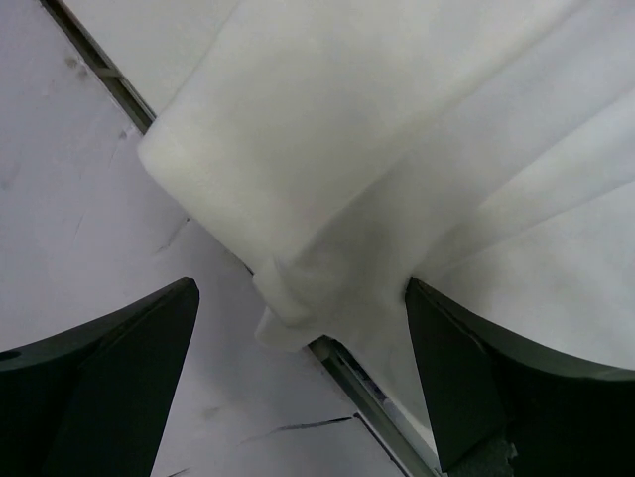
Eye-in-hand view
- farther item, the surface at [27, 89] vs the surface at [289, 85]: surface at [27, 89]
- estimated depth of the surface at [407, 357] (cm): 17
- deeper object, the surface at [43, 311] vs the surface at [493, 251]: surface at [43, 311]
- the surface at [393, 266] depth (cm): 15
